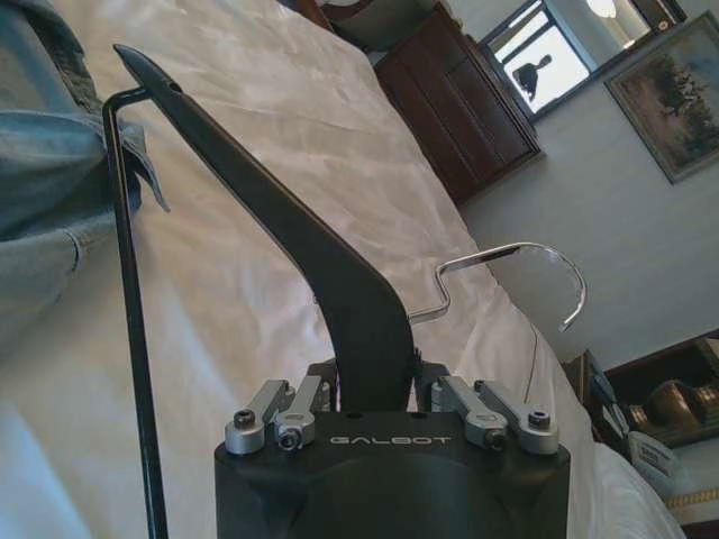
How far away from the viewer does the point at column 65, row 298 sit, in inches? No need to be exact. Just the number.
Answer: 15
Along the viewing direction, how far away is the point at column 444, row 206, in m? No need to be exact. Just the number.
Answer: 1.42
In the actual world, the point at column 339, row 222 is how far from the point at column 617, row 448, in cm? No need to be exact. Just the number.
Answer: 154
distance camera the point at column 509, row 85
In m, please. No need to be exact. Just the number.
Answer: 3.14
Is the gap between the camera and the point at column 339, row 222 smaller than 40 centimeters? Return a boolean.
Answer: False
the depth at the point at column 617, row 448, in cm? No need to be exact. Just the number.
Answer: 166
